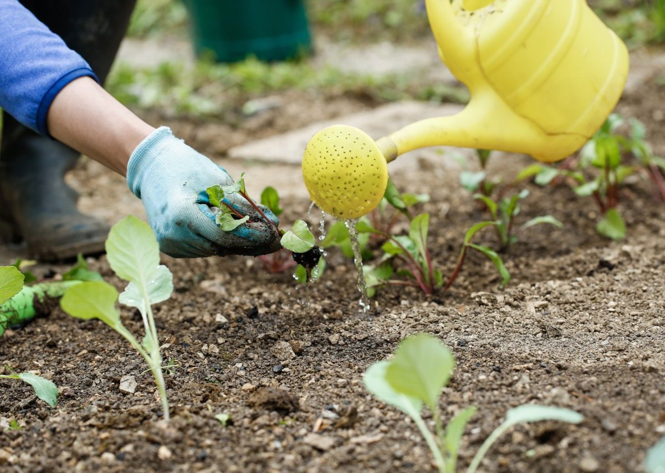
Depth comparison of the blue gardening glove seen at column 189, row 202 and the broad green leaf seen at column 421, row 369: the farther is the blue gardening glove.
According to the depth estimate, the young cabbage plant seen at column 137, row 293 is eighty-nine centimetres from the camera.
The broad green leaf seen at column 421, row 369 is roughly four centimetres across.
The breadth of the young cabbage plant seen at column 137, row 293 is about nine centimetres.
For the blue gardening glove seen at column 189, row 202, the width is nine centimetres.
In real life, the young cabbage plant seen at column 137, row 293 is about sixteen centimetres long.
